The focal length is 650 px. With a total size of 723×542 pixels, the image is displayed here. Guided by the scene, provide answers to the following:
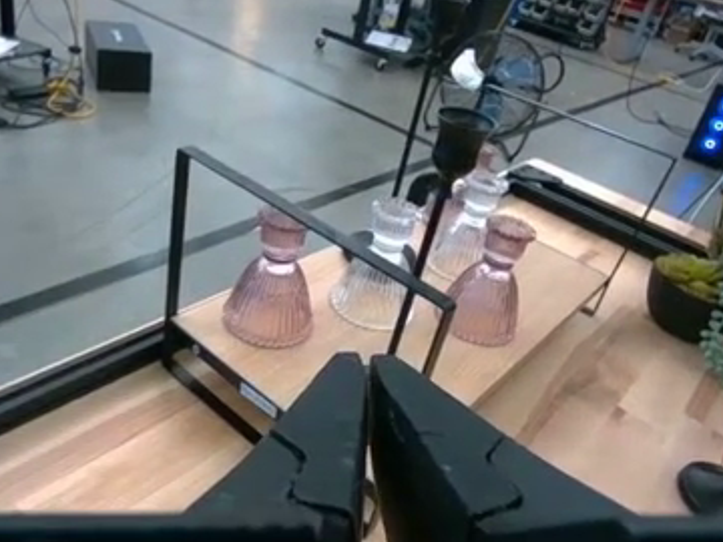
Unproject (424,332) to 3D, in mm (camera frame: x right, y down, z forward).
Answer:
(47, 47, 507)

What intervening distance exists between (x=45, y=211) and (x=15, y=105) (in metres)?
0.826

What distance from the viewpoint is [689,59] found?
15.197ft

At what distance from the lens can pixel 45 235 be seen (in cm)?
203.8

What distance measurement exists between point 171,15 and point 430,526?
14.226 feet

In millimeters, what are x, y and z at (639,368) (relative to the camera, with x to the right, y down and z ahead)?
(270, 95, 658)

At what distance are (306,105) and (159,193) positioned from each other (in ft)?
3.765

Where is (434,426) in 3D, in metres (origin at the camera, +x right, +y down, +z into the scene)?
(0.008, 0.018, 0.078)

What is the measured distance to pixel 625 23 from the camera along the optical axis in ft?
15.707

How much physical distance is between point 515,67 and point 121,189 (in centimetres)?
239.0

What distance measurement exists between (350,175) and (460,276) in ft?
7.151

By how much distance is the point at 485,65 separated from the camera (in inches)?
143.67

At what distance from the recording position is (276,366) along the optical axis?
0.448 m

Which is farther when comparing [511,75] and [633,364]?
[511,75]

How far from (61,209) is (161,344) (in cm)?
192.3

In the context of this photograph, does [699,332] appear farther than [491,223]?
Yes

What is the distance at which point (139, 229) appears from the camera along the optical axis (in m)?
2.170

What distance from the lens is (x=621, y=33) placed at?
4.814 metres

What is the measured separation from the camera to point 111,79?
288.5 cm

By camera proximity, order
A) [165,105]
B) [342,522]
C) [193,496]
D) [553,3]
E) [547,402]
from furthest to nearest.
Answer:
[553,3], [165,105], [547,402], [193,496], [342,522]

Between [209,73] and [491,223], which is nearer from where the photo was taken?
[491,223]

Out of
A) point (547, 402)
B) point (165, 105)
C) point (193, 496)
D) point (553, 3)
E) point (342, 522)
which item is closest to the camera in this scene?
point (342, 522)

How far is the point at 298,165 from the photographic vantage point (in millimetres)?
2693
